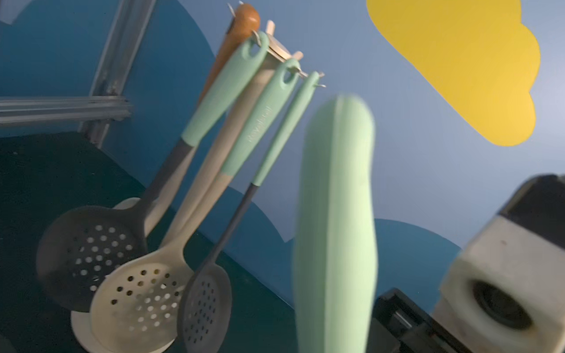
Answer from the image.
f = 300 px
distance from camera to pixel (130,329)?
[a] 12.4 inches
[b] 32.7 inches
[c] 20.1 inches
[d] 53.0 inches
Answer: a
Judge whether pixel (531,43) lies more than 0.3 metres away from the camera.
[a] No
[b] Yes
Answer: b
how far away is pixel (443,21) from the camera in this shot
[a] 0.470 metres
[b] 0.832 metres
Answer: a
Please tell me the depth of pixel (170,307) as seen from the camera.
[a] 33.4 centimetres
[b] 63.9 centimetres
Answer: a
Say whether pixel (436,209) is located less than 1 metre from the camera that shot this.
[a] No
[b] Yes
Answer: b
